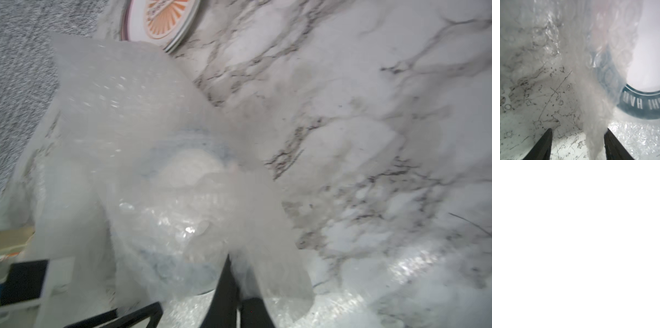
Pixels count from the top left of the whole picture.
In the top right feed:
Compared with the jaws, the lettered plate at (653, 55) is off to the right.
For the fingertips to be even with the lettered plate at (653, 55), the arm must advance 1.2 inches.
